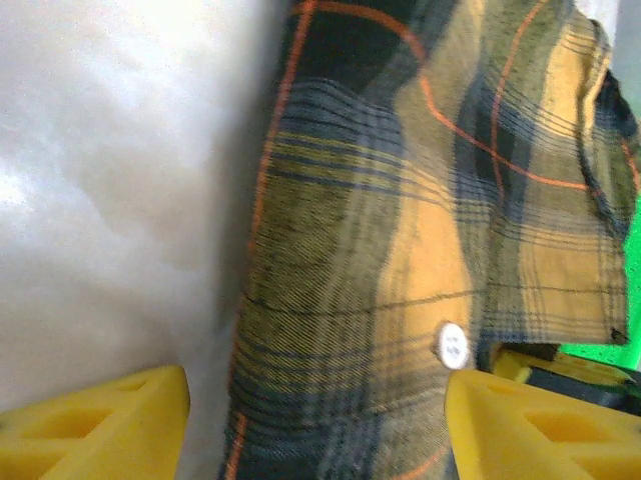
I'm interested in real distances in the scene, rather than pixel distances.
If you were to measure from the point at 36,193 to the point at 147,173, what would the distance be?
2.0cm

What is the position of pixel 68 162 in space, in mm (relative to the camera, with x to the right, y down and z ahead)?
(-43, -14, 68)

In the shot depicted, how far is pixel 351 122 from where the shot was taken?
0.293 ft

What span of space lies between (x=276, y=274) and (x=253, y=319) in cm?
1.1

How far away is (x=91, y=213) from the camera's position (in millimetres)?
73

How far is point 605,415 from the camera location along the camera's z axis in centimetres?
6.8

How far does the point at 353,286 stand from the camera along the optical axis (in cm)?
9.0

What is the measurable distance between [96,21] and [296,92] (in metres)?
0.039

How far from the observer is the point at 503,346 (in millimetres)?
231

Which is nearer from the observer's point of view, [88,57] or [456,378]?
[88,57]

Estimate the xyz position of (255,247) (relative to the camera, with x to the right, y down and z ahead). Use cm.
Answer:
(-1.3, 0.1, 8.7)

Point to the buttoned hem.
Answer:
(401,299)

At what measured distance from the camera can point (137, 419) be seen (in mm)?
69

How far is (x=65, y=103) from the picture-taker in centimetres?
6.6

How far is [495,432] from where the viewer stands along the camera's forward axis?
0.229ft

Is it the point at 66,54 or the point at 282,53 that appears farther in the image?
the point at 282,53

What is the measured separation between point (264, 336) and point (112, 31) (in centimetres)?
6.4
